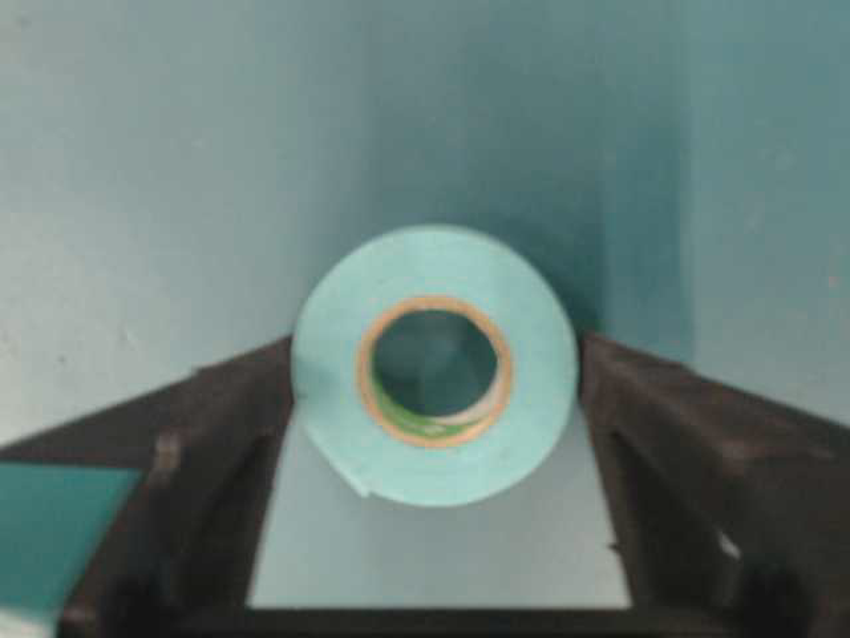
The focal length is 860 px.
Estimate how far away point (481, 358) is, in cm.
17.1
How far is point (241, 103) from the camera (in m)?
0.16
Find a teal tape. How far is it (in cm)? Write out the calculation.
Position in the image: (423, 262)
Edge pixels: (294, 366), (577, 366)
Span in pixels = 577 - 294 = 283 px
True span ≈ 5.2 cm
Distance = focal length × true span / span in pixels = 860 × 5.2 / 283 = 15.8 cm
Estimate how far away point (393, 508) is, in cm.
18.0
